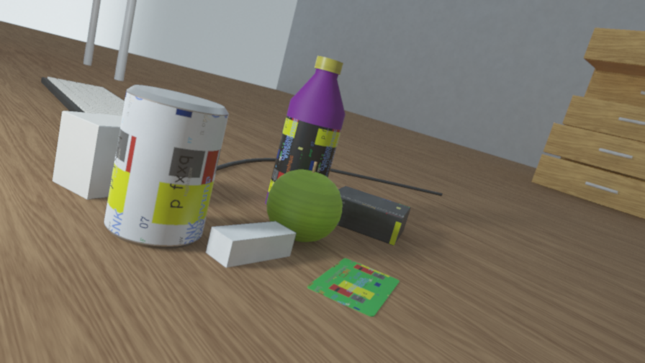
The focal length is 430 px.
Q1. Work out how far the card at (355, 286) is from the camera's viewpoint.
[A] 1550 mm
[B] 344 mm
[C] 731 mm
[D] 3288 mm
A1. B

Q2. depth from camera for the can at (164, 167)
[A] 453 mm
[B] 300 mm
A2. B

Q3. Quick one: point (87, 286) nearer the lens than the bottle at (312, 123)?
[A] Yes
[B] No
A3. A

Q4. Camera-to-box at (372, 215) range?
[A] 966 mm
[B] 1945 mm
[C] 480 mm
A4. C

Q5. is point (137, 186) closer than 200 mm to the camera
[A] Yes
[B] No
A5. B

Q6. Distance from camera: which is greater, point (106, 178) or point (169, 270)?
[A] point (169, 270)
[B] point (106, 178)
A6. B

